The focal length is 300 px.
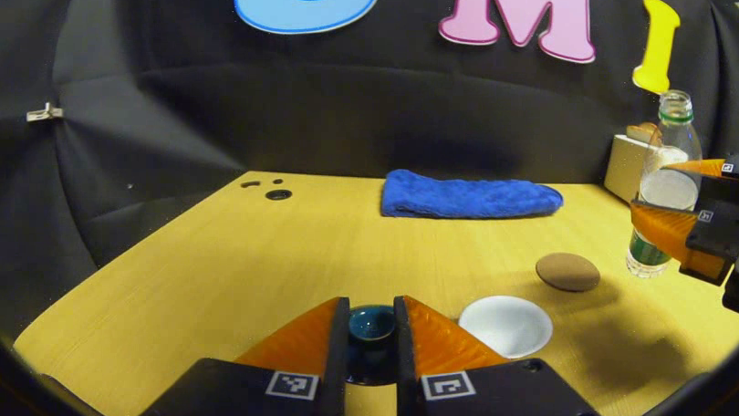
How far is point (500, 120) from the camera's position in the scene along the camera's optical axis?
53.1 centimetres

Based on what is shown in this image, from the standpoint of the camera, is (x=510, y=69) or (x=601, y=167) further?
(x=601, y=167)

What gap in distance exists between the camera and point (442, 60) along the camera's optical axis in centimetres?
46.8

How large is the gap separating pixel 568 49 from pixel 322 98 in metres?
0.541

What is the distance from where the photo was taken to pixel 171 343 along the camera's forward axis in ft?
0.647

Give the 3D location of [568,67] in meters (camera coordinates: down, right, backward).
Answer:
(-0.311, 0.426, -0.433)

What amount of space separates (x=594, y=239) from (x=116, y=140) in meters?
0.996

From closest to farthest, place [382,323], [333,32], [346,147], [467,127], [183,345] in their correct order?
1. [382,323]
2. [183,345]
3. [333,32]
4. [467,127]
5. [346,147]

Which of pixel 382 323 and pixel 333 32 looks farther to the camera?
pixel 333 32

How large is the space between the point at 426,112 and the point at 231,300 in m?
0.498

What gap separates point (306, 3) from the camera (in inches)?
15.66

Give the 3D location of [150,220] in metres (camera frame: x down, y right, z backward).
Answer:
(0.061, -0.555, -0.590)

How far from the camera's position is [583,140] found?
52.9 centimetres

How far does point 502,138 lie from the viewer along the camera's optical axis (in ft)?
1.818

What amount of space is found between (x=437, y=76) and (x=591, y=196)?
0.483m

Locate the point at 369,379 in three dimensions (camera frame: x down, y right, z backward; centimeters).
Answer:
(8.2, 0.0, -10.2)

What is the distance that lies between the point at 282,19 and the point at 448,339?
58.6 centimetres

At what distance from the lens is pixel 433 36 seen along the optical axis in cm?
44.0

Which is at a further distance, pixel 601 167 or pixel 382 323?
pixel 601 167

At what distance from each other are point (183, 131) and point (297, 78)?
332 mm

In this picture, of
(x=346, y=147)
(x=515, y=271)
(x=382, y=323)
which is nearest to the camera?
(x=382, y=323)

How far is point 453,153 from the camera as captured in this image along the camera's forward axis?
0.590 m

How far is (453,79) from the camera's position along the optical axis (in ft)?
1.604
